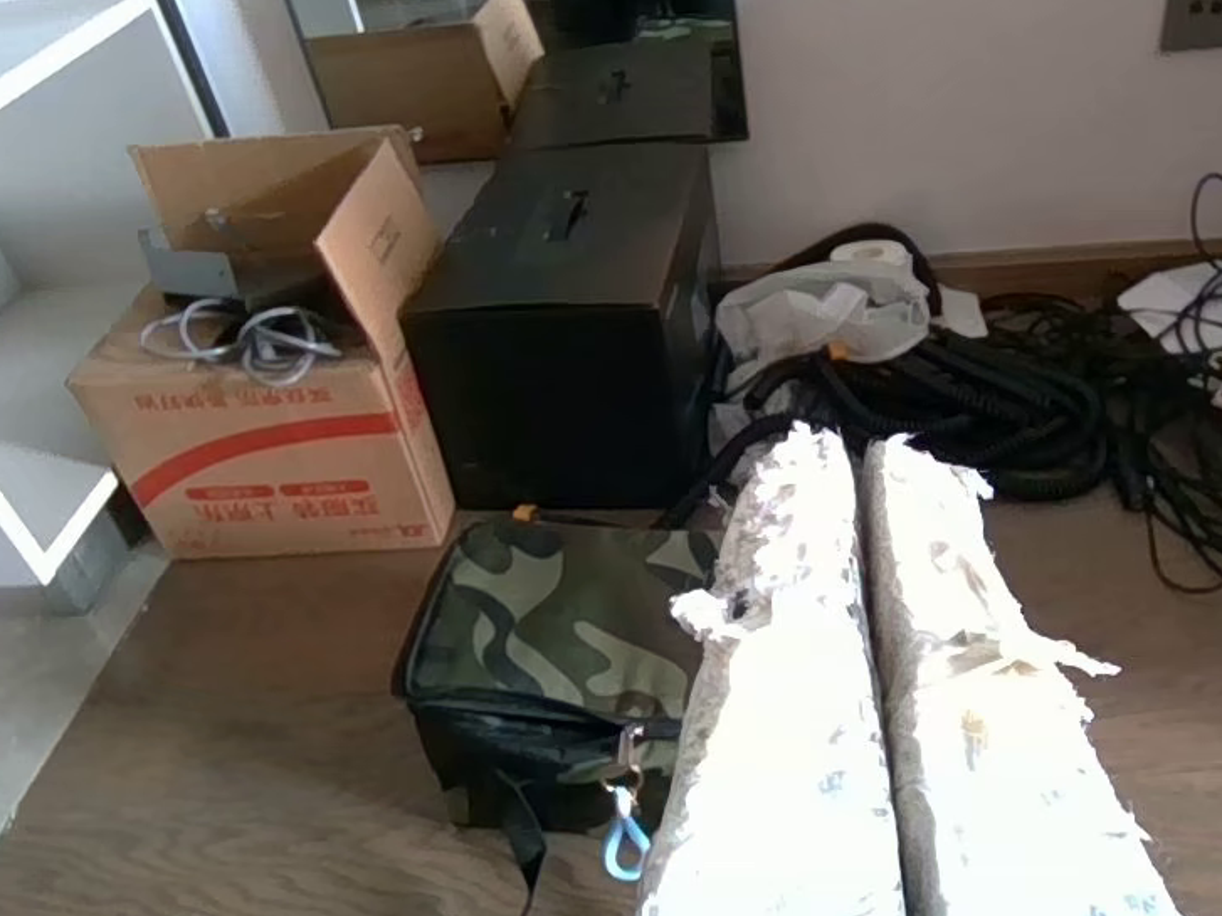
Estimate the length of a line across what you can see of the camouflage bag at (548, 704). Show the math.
Physical size ~ 23.7 cm
Edge pixels: (539, 823), (562, 525)
Size in the image = sqrt((562 - 539)**2 + (823 - 525)**2) = 299 px
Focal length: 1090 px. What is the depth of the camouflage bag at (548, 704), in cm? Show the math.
Depth = focal length * physical size / size in the image = 1090 * 23.7 / 299 = 86.4 cm
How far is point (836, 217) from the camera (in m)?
1.404
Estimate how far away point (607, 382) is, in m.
1.076
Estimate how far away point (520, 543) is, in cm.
88.9
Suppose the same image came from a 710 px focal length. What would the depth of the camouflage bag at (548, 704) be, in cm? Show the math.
Depth = focal length * physical size / size in the image = 710 * 23.7 / 299 = 56.3 cm
